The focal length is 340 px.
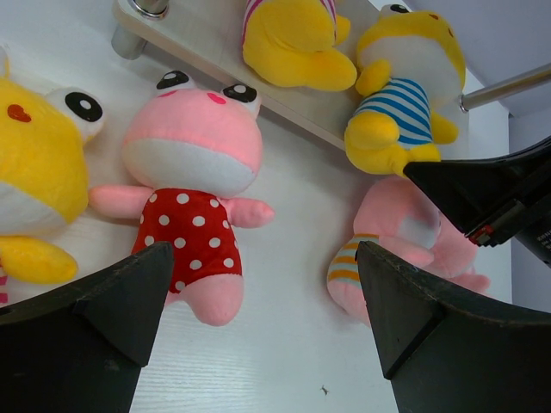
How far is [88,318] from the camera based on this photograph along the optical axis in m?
0.084

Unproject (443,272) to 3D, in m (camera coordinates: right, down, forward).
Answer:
(0.216, 0.080, 0.436)

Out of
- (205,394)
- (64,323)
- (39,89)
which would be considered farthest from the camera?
(205,394)

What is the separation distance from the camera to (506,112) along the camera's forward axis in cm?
82.4

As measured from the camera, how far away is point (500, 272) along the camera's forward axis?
0.695 meters

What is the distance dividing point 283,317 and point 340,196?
6.61 inches

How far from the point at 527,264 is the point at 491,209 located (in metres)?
0.607

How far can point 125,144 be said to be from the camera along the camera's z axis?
240 mm

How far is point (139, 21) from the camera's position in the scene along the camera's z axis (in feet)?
0.778

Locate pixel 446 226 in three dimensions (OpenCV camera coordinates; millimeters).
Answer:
(216, 20, 430)

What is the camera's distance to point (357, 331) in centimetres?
42.1

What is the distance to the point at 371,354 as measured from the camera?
1.412 ft

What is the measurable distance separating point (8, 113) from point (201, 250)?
132mm

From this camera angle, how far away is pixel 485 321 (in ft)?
0.199

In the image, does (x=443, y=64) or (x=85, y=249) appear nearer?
(x=85, y=249)

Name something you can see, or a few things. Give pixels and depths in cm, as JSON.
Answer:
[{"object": "yellow toy", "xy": [35, 172], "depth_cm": 17.8}]

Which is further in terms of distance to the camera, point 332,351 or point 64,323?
point 332,351

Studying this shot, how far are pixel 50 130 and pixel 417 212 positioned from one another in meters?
0.319
